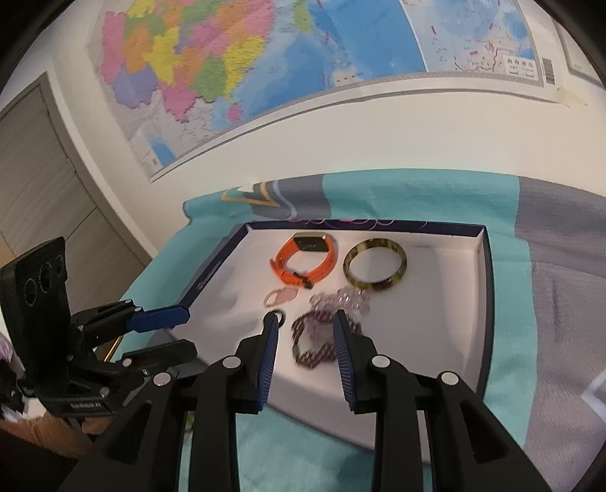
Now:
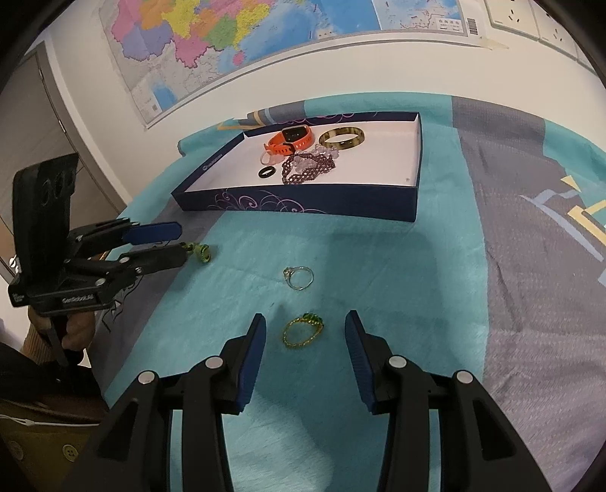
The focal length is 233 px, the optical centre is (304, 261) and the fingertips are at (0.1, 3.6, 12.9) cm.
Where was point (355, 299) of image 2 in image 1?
out of view
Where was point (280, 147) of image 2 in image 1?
[290, 277]
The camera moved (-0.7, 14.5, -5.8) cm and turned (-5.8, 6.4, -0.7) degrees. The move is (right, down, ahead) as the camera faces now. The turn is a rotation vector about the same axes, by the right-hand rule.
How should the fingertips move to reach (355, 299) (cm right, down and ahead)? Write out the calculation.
Match in image 1: out of view, so can't triangulate
Depth by eye: about 13.6 cm
Right of the camera = (x - centre x) * depth / focal length = (355 - 304) * 13.6 / 233 = 3.0 cm
Down from the camera = (y - centre y) * depth / focal length = (299 - 261) * 13.6 / 233 = 2.2 cm
From the fingertips = (right, down, depth) - fingertips = (3.0, 2.2, 13.6) - (0.1, 3.6, 12.9) = (2.9, -1.4, 0.7) cm
Between the fingers? maybe
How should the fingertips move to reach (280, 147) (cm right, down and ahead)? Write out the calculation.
Match in image 1: (290, 277)
Lens distortion: too large to triangulate
Depth by eye: about 28.2 cm
Right of the camera: about -3.2 cm
Down from the camera: about -15.3 cm
From the fingertips = (right, down, depth) - fingertips = (-3.2, -15.3, 28.2) - (0.1, 3.6, 12.9) = (-3.3, -18.9, 15.3) cm
Between the fingers? no
